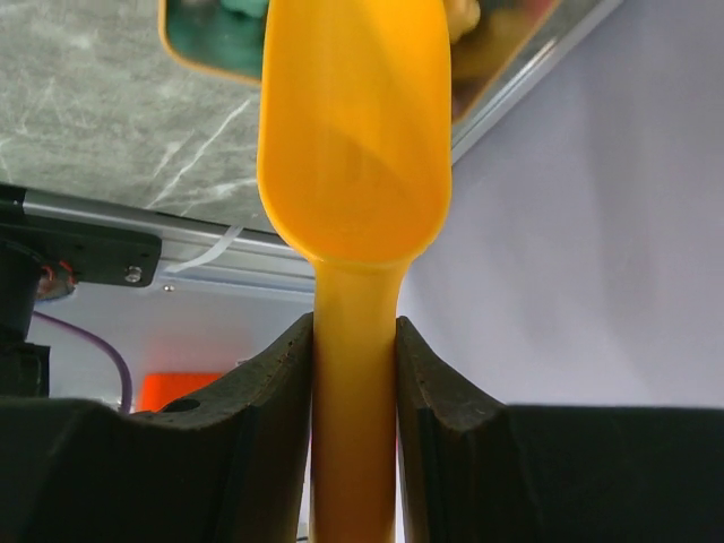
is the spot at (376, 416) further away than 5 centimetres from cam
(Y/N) Y
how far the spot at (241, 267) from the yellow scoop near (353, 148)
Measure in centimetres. 27 centimetres
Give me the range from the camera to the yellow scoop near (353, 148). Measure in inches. 5 inches
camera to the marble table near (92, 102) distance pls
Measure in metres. 0.21 metres
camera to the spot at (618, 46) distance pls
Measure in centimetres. 23 centimetres
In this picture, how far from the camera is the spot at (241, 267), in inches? 14 inches
